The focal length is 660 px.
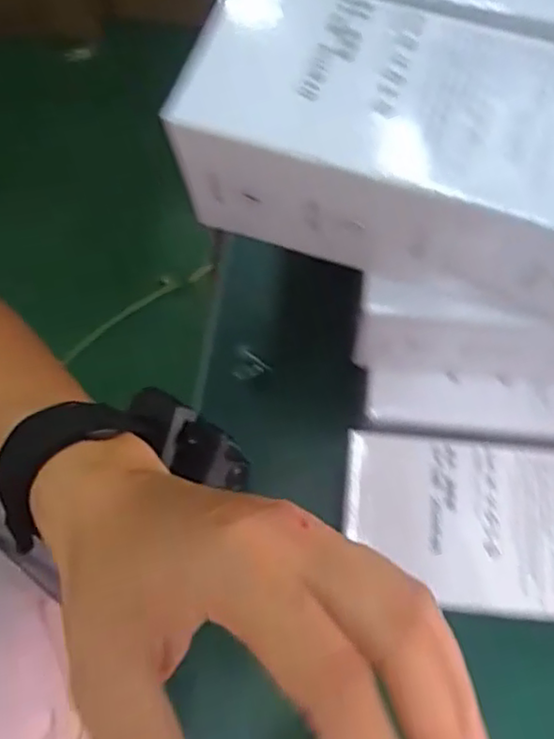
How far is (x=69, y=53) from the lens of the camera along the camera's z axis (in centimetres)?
141.4

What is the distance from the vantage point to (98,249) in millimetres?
1251

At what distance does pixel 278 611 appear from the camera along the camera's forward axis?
18.5 centimetres

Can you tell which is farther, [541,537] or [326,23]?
[541,537]

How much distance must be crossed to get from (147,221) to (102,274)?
0.132 m

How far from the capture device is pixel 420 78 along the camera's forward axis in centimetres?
20.4

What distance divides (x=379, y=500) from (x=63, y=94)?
56.37 inches

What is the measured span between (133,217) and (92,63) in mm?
452

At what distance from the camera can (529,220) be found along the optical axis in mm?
186

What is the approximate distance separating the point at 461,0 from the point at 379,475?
0.202 metres

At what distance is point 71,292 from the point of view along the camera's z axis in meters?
1.250

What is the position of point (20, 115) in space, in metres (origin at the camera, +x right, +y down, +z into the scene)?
(-0.576, -0.576, 1.463)

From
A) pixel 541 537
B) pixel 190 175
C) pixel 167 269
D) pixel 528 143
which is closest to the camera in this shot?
pixel 528 143

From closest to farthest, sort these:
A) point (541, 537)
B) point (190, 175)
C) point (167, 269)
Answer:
point (190, 175) < point (541, 537) < point (167, 269)

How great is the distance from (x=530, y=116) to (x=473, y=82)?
0.022m

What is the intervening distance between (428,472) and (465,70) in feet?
0.589

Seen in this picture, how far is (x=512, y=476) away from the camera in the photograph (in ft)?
1.002

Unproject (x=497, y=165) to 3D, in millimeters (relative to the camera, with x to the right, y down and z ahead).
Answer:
(67, -62, 190)

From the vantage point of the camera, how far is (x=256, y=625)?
0.186m

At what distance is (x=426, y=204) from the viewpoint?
198 millimetres

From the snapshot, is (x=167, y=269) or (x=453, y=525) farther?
(x=167, y=269)

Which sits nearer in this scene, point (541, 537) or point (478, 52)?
point (478, 52)

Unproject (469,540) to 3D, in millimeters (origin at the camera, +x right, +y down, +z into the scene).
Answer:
(87, 75, 299)
